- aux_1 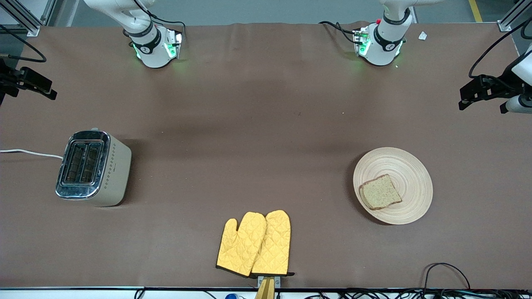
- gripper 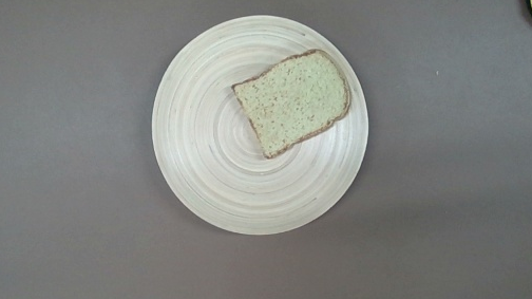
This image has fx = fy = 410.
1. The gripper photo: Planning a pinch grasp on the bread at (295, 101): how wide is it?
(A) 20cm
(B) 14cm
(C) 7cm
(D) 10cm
B
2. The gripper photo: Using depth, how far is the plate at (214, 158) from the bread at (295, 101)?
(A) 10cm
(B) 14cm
B
